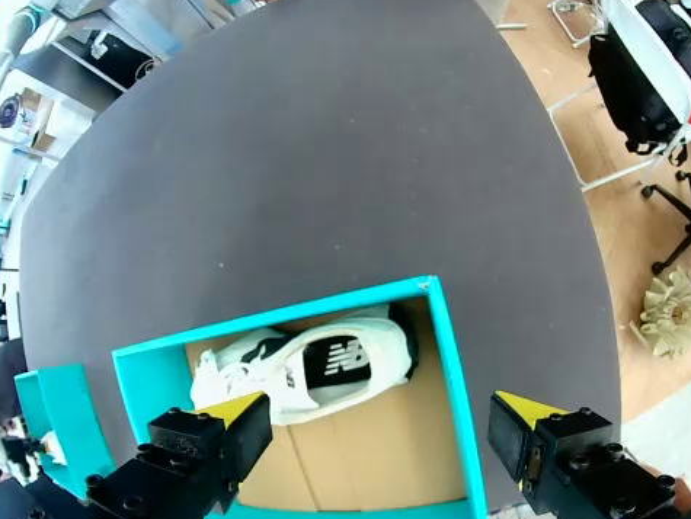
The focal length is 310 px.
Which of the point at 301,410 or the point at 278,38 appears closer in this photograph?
the point at 301,410

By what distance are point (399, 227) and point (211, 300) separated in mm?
278

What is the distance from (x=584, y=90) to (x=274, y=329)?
4.446 feet

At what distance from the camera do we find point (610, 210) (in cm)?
89.8

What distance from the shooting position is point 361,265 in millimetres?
364

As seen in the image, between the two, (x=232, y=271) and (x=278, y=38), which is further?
(x=278, y=38)

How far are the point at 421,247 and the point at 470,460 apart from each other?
0.236 meters

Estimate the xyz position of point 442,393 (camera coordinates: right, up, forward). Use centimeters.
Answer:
(11.1, -15.5, 32.0)

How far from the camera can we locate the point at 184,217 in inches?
17.40

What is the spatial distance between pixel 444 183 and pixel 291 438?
0.381 metres

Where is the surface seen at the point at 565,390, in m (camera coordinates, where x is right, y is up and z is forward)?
(0.270, -0.161, 0.285)

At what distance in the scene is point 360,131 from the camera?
0.387 meters

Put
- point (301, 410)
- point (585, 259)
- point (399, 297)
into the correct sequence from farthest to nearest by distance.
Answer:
point (585, 259) → point (301, 410) → point (399, 297)

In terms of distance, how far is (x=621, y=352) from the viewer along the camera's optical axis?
2.678 ft

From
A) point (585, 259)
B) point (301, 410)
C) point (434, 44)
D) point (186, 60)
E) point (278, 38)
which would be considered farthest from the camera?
point (186, 60)

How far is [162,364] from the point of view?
0.356 metres

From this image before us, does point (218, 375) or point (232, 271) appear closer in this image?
point (218, 375)

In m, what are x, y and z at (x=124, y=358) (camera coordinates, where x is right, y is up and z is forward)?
(-0.277, -0.113, 0.293)

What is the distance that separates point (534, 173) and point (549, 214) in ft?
0.184

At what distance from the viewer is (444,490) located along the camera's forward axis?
29.8 cm

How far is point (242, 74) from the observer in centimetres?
45.7

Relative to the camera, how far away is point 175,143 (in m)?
0.473

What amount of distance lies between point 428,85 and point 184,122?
0.426 metres
